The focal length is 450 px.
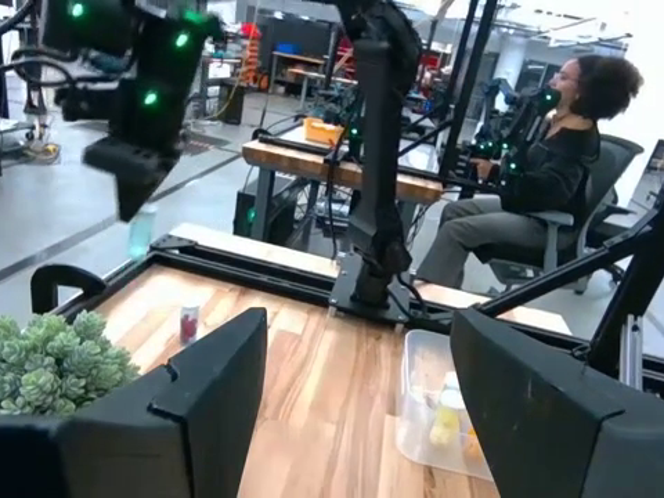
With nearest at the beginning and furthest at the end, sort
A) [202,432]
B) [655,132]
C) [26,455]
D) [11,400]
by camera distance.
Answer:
[26,455] → [202,432] → [11,400] → [655,132]

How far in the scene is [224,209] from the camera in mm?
3245

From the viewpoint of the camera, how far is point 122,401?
61 mm

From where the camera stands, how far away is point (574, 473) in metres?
0.065

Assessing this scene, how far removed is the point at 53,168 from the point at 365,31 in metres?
3.710

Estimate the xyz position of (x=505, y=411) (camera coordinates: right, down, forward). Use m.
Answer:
(0.032, 0.030, 0.083)

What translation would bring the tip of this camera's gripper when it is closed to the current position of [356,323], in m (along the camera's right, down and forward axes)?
(0.028, 0.093, 0.574)

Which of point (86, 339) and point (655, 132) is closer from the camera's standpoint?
point (86, 339)

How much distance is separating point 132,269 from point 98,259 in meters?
1.897

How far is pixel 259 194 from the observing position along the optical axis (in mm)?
1779

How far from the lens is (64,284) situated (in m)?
0.591

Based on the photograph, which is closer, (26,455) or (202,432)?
(26,455)

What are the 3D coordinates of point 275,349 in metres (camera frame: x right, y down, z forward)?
(-0.074, 0.132, 0.590)

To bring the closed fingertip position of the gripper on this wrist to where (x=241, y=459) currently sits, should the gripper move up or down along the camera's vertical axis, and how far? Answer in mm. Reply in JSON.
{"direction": "down", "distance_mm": 20}

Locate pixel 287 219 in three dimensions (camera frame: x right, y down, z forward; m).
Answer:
(-0.238, -0.157, 2.378)

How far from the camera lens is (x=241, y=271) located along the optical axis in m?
0.739

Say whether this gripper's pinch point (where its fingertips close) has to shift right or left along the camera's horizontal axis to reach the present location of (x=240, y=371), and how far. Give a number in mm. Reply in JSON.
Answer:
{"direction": "left", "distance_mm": 25}

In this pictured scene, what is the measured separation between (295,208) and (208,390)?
2.502m

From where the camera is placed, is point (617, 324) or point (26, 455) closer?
point (26, 455)

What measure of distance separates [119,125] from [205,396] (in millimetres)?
372

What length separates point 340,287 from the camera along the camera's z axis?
728mm

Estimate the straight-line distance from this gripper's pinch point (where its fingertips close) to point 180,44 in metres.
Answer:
0.346

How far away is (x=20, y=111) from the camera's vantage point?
381.1cm

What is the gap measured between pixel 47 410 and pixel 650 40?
5181mm

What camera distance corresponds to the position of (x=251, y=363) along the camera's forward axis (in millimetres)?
88

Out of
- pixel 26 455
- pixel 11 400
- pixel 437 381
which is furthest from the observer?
pixel 437 381

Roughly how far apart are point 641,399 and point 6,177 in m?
3.884
